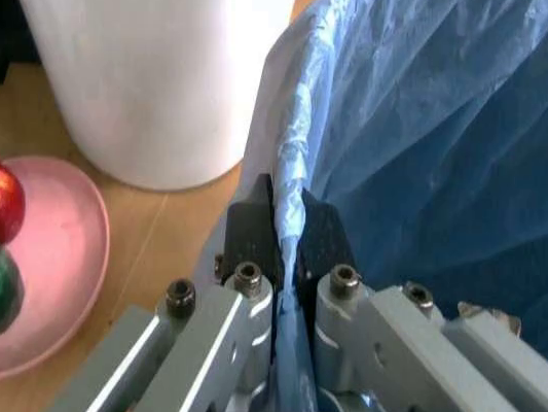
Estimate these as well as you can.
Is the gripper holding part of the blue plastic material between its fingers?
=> Yes, the gripper is holding part of the blue plastic material between its fingers.
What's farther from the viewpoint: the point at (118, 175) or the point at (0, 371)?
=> point at (118, 175)
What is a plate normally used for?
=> A plate is normally used for holding or serving food.
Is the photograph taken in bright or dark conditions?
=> The photograph is taken in bright conditions.
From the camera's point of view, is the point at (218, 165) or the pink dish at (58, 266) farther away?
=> point at (218, 165)
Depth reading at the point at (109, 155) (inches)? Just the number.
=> 17
